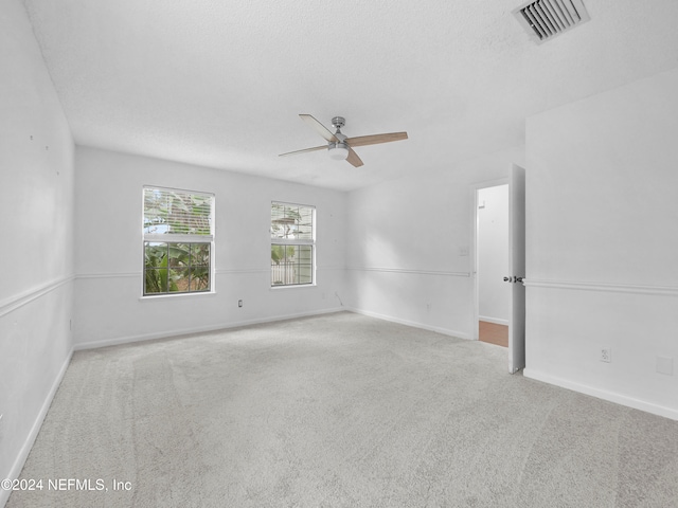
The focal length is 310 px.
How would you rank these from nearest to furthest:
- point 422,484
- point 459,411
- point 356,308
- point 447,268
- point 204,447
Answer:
point 422,484 < point 204,447 < point 459,411 < point 447,268 < point 356,308

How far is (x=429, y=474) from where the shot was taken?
1619 millimetres

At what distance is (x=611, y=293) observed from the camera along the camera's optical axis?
248cm

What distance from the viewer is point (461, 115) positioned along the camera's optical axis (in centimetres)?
293

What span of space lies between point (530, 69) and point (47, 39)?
10.5ft

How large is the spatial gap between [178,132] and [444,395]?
3.69m

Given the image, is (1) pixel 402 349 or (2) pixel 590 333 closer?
(2) pixel 590 333

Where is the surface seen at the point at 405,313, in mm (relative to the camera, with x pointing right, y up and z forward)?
(1115, -1008, 5195)

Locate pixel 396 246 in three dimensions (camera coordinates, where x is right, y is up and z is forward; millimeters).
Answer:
(1002, 138, 5352)

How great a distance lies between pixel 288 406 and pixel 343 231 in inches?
174

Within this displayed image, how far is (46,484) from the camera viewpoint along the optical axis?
1.56m

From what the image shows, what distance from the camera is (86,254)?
380 centimetres

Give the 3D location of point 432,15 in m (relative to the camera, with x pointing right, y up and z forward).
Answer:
(0.52, 1.32, 1.71)

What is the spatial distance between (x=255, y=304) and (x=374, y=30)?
433 cm

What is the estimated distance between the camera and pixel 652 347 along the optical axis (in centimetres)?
228

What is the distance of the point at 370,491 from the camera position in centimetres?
150

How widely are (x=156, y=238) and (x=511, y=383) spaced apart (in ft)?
15.1

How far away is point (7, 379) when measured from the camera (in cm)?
153

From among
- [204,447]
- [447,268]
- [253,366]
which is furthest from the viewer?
[447,268]

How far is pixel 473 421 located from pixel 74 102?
413 cm

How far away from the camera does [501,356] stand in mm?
3566

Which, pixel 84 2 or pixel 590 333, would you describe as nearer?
pixel 84 2

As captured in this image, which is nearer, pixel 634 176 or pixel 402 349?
pixel 634 176
